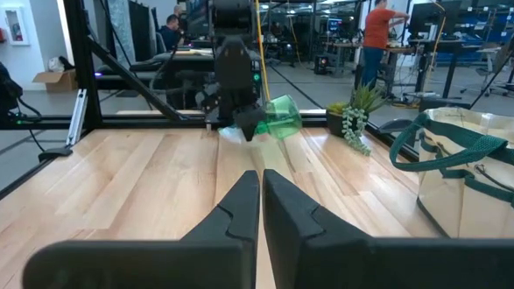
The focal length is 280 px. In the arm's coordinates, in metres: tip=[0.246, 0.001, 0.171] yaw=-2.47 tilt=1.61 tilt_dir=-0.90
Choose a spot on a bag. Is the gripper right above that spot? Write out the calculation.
Bag: at (474, 171)
Going straight down, the gripper lands: below the picture
Offset right in the picture ≈ 0.234 m
Offset up in the picture ≈ 0.160 m
Picture right, in the arm's axes = (cos(yaw), sin(yaw)) = (cos(-2.47), sin(-2.47)) = (-0.783, -0.622)
Picture up, in the arm's axes = (-sin(yaw), cos(yaw)) = (0.622, -0.783)
Move = offset right × picture right + offset up × picture up = 0.234 × (-0.783, -0.622) + 0.160 × (0.622, -0.783) = (-0.084, -0.271) m
Goal = tip + move = (0.246, 0.001) + (-0.084, -0.271) = (0.162, -0.270) m
Distance to move = √((-0.084)² + (-0.271)²) = 0.284 m
Lined up (within 0.02 m)? 0.284 ≥ 0.02, so no
